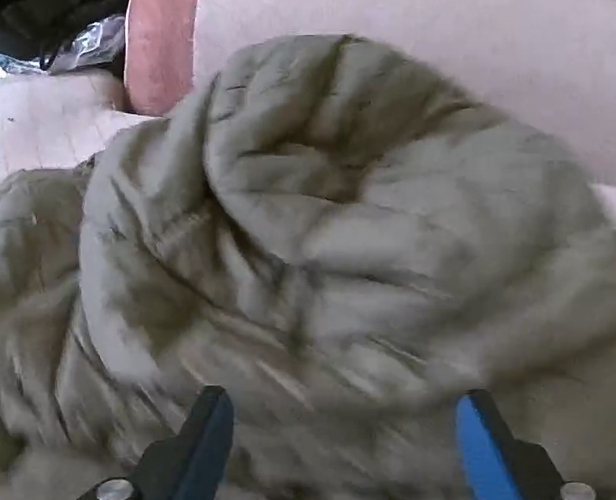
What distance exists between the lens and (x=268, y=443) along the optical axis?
19.1 cm

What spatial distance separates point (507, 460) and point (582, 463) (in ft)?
0.504

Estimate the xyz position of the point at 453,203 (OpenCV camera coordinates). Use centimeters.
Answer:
(6.6, -2.2, 21.4)

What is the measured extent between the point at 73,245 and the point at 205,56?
1.008ft

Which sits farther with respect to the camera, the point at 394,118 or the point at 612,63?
the point at 612,63

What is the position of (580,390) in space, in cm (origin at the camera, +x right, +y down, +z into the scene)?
(12.9, 6.7, 19.8)

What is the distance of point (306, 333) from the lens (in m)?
0.195

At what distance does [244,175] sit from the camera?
21.5cm

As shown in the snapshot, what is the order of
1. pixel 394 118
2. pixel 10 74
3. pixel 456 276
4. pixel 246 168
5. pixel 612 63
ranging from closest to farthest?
pixel 456 276 < pixel 246 168 < pixel 394 118 < pixel 612 63 < pixel 10 74

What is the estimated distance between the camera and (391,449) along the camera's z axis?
0.190m

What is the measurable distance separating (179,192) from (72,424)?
0.116 meters

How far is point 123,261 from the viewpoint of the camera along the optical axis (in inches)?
7.37

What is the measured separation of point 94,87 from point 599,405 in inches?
22.42

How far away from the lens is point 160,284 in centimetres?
19.1

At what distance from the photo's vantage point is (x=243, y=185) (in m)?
0.213

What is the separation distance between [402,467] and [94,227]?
170mm

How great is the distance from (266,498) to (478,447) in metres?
0.137

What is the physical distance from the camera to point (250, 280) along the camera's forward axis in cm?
20.4

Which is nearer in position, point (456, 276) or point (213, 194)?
point (456, 276)

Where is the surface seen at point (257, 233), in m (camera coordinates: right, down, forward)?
(-0.021, -0.007, 0.202)

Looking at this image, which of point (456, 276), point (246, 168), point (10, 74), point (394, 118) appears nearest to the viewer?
point (456, 276)

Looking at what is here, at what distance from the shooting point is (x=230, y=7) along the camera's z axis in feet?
1.451
